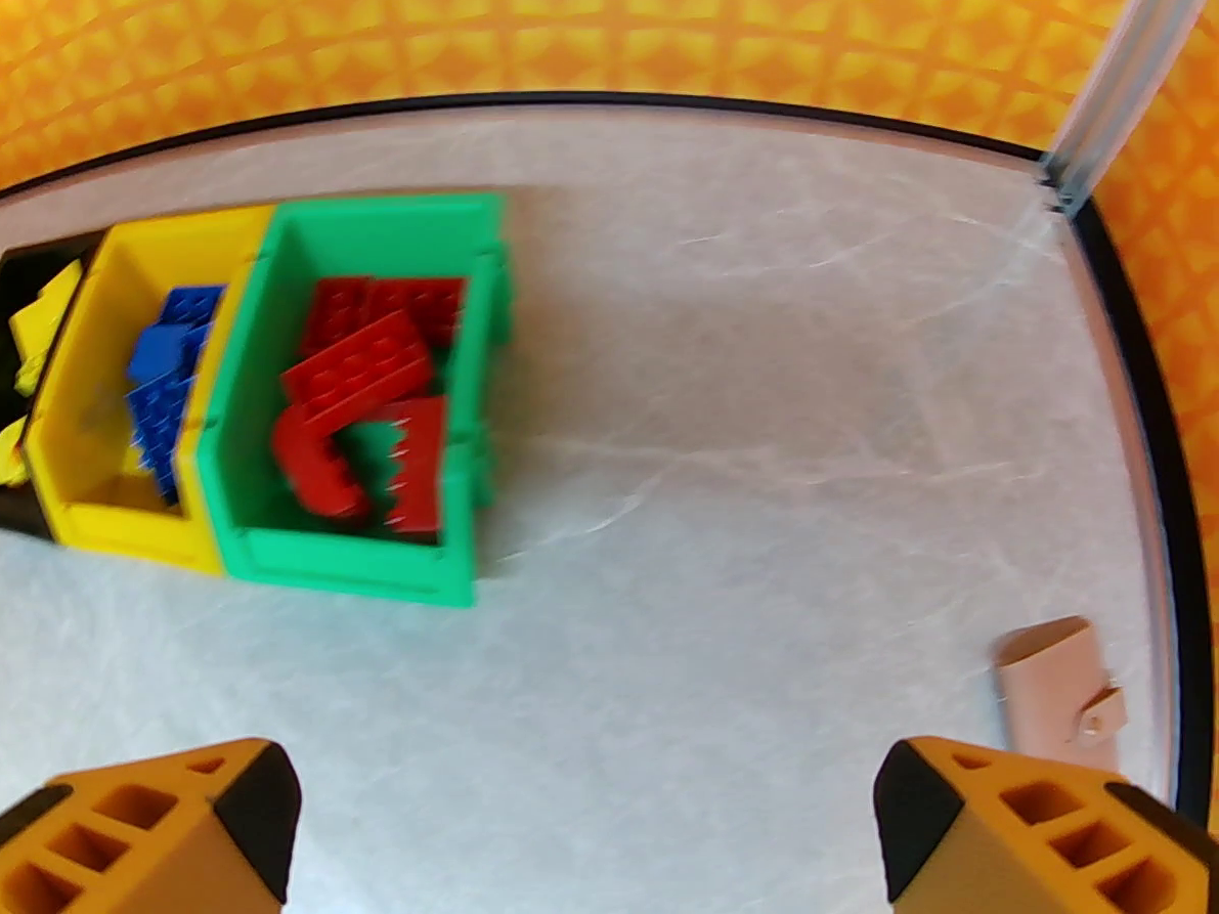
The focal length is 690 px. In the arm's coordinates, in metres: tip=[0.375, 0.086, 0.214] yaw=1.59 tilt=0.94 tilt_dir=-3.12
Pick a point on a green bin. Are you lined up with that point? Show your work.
Green bin: pixel (443, 234)
Spot straight below the gripper: (573, 751)
Error right in the picture ~ -0.062 m
Error up in the picture ~ 0.227 m
Picture right, in the arm's axes = (cos(yaw), sin(yaw)) = (cos(1.59), sin(1.59)) = (-0.019, 1.000)
Picture up, in the arm's axes = (-sin(yaw), cos(yaw)) = (-1.000, -0.019)
Move = error right * picture right + error up * picture up = -0.062 * (-0.019, 1.000) + 0.227 * (-1.000, -0.019) = (-0.226, -0.066) m
Goal = tip + move = (0.375, 0.086) + (-0.226, -0.066) = (0.149, 0.020) m
Distance to move = sqrt((-0.226)**2 + (-0.066)**2) = 0.235 m
Lined up (within 0.02 m)? 0.235 >= 0.02, so no
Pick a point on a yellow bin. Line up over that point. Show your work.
Yellow bin: pixel (138, 257)
Spot straight below the gripper: (573, 751)
Error right in the picture ~ -0.252 m
Error up in the picture ~ 0.240 m
Picture right, in the arm's axes = (cos(yaw), sin(yaw)) = (cos(1.59), sin(1.59)) = (-0.019, 1.000)
Picture up, in the arm's axes = (-sin(yaw), cos(yaw)) = (-1.000, -0.019)
Move = error right * picture right + error up * picture up = -0.252 * (-0.019, 1.000) + 0.240 * (-1.000, -0.019) = (-0.235, -0.257) m
Goal = tip + move = (0.375, 0.086) + (-0.235, -0.257) = (0.140, -0.171) m
Distance to move = sqrt((-0.235)**2 + (-0.257)**2) = 0.348 m
Lined up before moving (within 0.02 m)? 0.348 >= 0.02, so no
